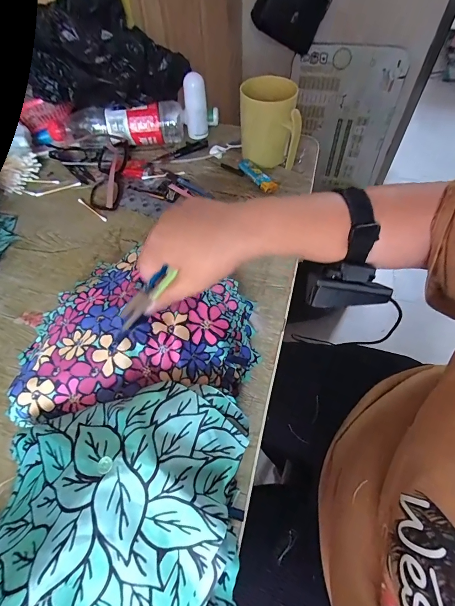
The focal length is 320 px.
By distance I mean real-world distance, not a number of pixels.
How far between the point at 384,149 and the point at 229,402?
148.4cm

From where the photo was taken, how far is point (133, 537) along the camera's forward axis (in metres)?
0.193

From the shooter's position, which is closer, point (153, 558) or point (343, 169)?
point (153, 558)

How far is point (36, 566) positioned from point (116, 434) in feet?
0.251

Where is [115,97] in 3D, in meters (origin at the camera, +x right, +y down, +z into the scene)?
(-0.173, -0.317, 0.488)

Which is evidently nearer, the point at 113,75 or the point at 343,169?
the point at 113,75

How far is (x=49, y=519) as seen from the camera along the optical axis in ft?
0.642

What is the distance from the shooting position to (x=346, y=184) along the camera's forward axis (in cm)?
142.0

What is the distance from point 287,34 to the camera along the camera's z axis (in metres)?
1.011

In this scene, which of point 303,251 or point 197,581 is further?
point 303,251

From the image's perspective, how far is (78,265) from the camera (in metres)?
0.417

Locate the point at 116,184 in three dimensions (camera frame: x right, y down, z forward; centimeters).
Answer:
(-17.5, -18.7, 49.7)

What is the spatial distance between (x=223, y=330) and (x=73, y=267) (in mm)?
244

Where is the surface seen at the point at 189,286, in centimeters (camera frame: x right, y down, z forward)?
(-3.3, -1.4, 27.2)

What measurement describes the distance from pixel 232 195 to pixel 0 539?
1.513 ft

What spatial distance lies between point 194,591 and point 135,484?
7.7cm

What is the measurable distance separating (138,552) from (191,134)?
1.953ft

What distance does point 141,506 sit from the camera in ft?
0.652

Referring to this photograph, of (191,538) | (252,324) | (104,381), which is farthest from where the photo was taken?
(252,324)

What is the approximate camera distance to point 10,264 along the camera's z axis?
1.384 feet

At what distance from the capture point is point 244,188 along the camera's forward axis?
499 millimetres

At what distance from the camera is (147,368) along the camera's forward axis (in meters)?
0.271

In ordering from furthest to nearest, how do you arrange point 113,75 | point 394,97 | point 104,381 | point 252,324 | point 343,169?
point 343,169 → point 394,97 → point 113,75 → point 252,324 → point 104,381
